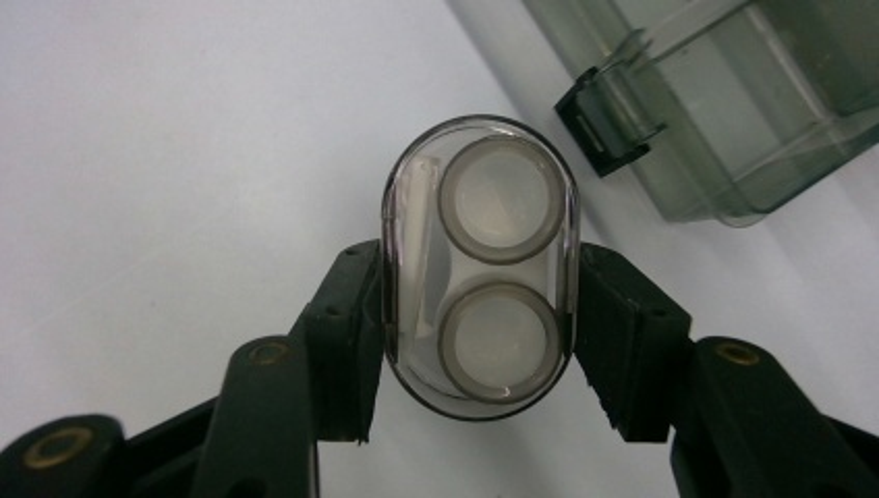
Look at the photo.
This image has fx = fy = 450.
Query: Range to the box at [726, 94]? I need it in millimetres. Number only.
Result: 142
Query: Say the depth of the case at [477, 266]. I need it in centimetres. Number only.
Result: 7.9
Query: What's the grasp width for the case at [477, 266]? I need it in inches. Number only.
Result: 1.4
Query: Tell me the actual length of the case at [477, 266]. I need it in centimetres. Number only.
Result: 5.6
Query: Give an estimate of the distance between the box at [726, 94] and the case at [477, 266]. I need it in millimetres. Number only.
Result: 117
